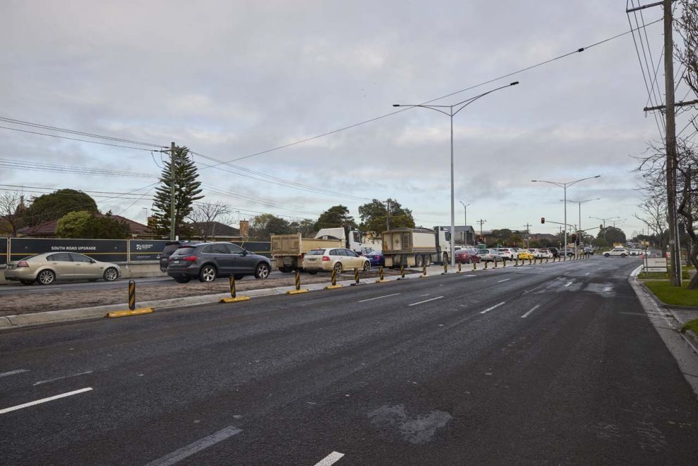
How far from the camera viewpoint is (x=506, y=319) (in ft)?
34.2

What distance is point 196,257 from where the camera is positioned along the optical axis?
18.7 meters

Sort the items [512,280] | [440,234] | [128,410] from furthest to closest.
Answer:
[440,234] > [512,280] > [128,410]

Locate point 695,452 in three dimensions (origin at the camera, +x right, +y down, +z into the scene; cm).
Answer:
(298, 189, 376)

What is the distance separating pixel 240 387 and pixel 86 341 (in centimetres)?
430

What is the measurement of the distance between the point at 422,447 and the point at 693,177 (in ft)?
34.7

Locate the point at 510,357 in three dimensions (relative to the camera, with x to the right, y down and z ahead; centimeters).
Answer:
(254, 196, 686)

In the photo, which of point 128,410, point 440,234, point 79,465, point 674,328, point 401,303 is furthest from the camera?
point 440,234

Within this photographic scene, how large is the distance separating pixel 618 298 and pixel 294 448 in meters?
15.5

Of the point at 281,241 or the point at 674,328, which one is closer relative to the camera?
the point at 674,328

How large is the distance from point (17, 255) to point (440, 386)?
25.9m

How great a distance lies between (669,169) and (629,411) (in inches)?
298

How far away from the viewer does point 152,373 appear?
586cm

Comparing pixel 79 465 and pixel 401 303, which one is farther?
pixel 401 303

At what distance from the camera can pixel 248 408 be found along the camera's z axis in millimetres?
4582

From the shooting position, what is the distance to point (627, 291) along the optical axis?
1809cm

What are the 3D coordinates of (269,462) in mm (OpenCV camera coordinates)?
(-633, 1816, 3465)

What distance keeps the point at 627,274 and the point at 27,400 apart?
106ft

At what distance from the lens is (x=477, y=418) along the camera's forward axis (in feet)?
14.5

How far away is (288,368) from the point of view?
612 centimetres

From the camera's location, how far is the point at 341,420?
14.1 feet

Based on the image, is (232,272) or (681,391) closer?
(681,391)

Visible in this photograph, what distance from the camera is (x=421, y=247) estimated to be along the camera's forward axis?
33.2m
